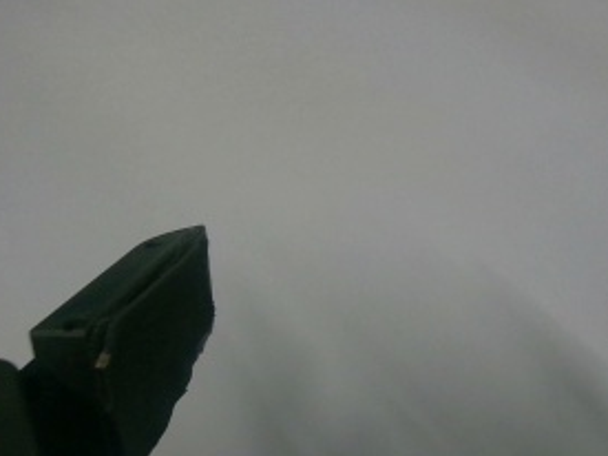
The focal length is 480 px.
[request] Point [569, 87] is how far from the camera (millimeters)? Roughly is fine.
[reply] 243 mm
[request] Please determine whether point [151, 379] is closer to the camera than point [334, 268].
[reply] yes
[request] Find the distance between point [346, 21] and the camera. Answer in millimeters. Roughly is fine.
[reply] 291 mm
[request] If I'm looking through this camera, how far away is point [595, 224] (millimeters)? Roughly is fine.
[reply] 182 mm
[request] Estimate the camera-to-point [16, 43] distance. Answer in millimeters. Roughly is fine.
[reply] 281 mm
